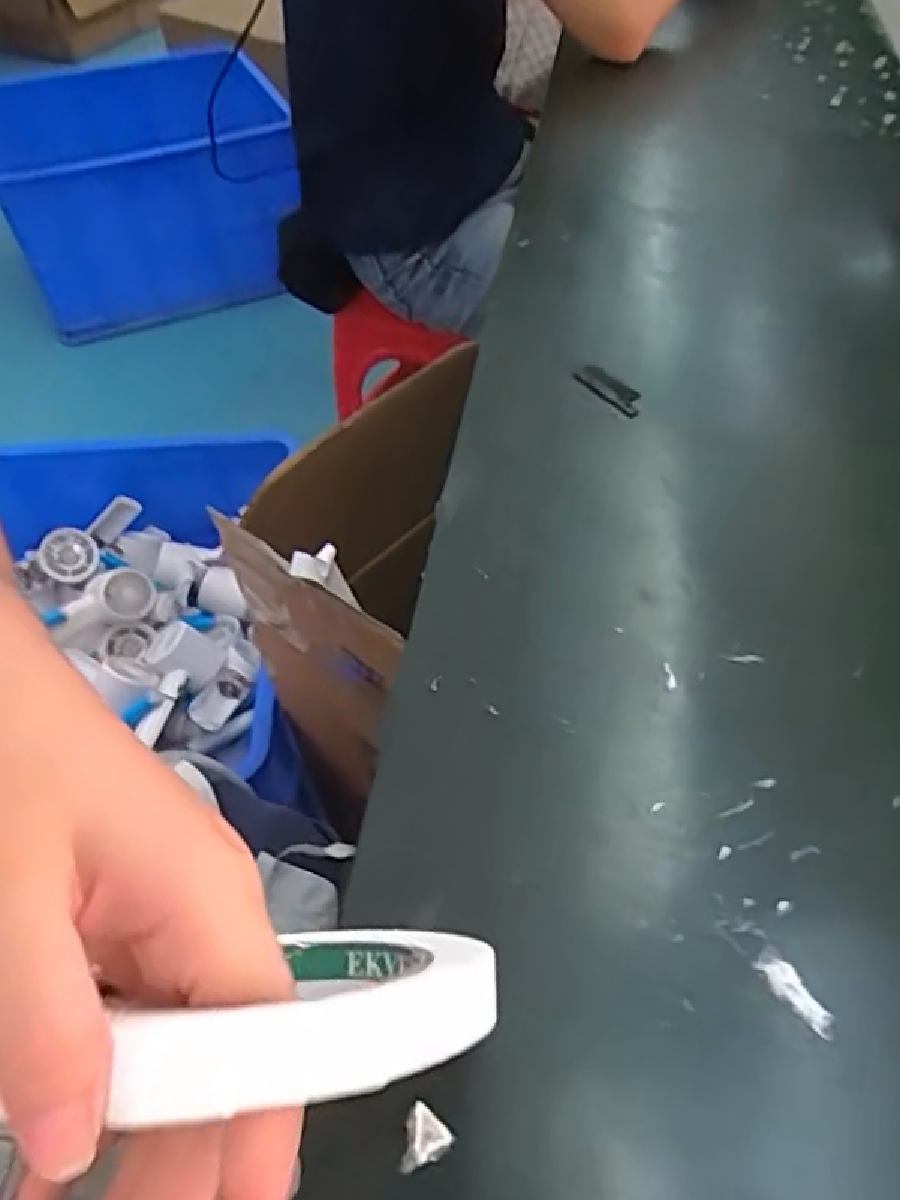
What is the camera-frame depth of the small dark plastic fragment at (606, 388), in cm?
43.7
